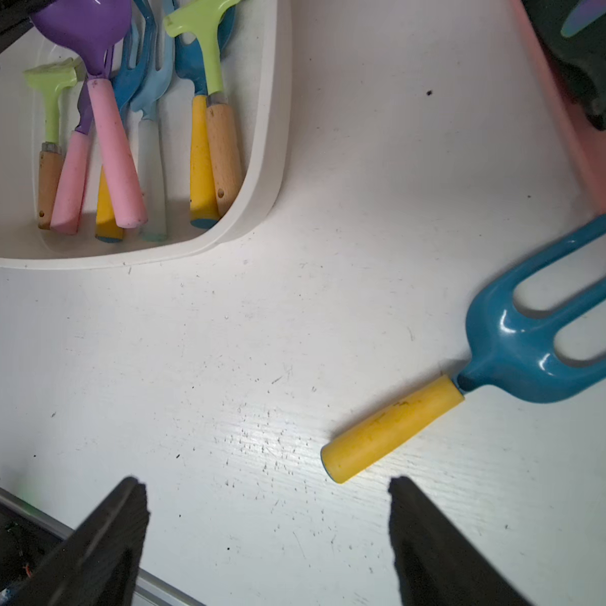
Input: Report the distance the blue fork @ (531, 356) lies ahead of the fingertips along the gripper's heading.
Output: roughly 102 mm
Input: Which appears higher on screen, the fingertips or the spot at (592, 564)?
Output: the fingertips
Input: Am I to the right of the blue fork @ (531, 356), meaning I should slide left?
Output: no
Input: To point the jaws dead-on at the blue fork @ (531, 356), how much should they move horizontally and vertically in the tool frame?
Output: right: 156 mm, then down: 29 mm
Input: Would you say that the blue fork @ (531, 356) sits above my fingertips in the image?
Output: yes
